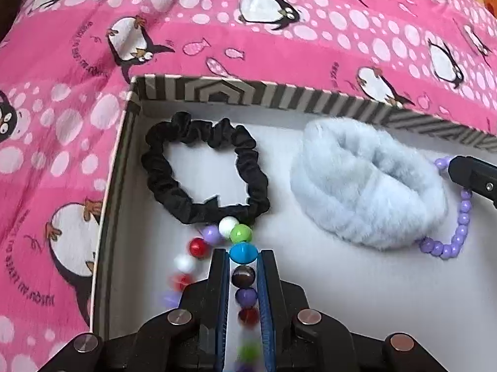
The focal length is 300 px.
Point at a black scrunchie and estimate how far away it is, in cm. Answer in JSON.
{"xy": [185, 129], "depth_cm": 15.9}
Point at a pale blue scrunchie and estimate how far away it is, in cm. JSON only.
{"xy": [366, 187], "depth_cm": 13.1}
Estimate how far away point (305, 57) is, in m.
0.21
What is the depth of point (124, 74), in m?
0.17
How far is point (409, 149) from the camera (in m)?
0.13
